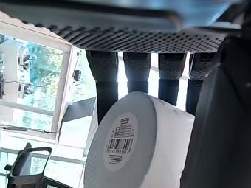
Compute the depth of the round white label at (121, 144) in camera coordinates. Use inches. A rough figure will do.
4 inches
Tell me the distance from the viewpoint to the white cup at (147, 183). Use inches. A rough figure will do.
3 inches
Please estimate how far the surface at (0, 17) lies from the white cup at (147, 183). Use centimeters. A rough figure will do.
153 centimeters
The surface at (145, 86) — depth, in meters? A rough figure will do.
0.14 meters
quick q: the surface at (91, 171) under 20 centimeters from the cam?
Yes
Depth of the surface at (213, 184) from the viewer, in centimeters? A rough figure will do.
5 centimeters
